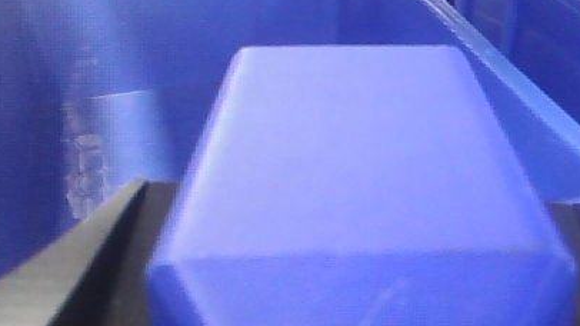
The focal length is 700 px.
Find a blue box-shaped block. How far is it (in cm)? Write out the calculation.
Position in the image: (363, 263)
Opposite edges: (155, 255), (567, 255)
Apparent size = 567 - 155 = 412 px
Real size ≈ 4.2 cm
Depth = focal length * real size / apparent size = 700 * 4.2 / 412 = 7.1 cm
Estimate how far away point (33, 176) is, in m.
0.593
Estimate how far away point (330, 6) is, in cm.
75.4
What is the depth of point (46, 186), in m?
0.603
